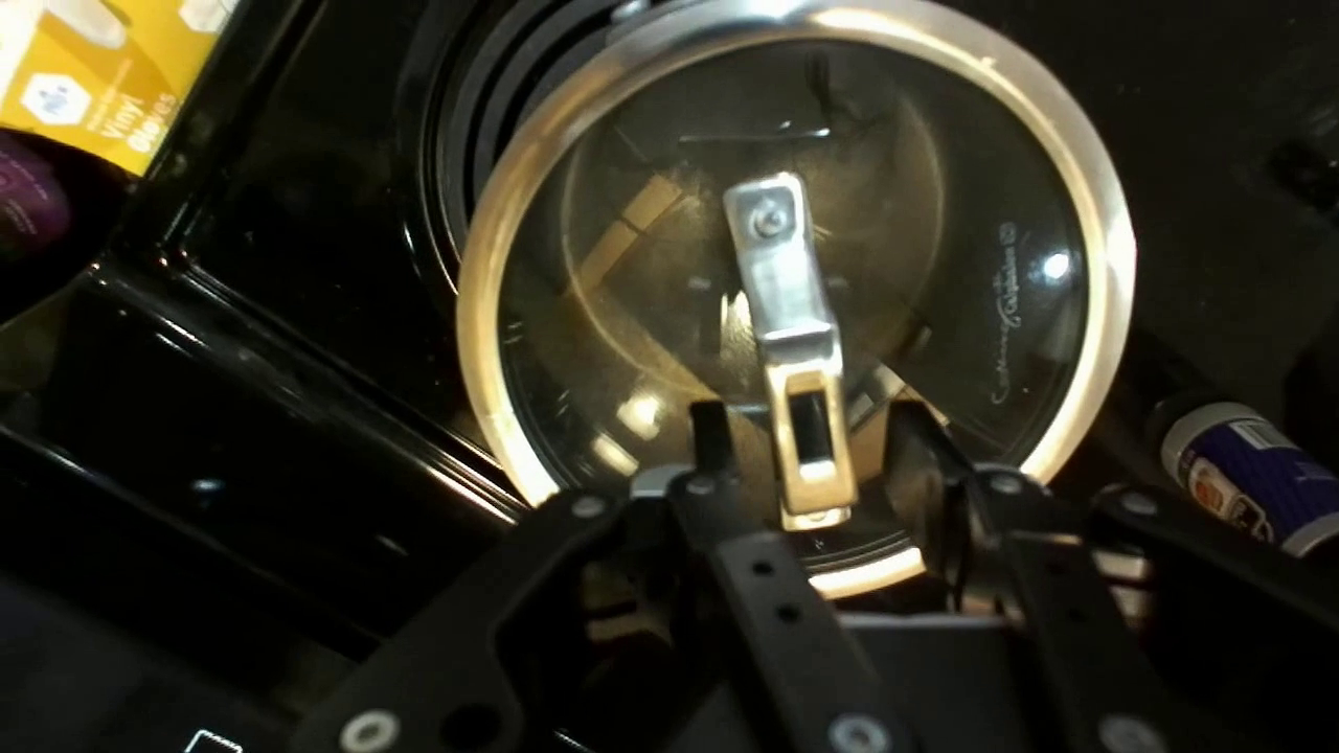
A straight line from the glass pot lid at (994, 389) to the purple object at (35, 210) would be 37.4 centimeters long.
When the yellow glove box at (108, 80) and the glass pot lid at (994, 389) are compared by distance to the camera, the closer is the glass pot lid.
